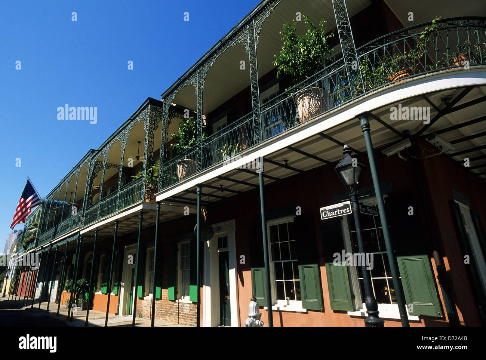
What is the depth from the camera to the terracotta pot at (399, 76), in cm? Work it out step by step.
Edge pixels: (389, 79), (411, 71)
Real size across the view ≈ 37.0 cm
Apparent size = sqrt((411 - 389)^2 + (79 - 71)^2) = 23 px
Focal length ≈ 270 px
Depth = focal length * real size / apparent size = 270 * 37.0 / 23 = 434.3 cm
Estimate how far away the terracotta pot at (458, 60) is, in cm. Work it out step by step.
Edge pixels: (452, 59), (467, 59)
Real size across the view ≈ 21.8 cm
Apparent size = 467 - 452 = 15 px
Depth = focal length * real size / apparent size = 270 * 21.8 / 15 = 392.4 cm
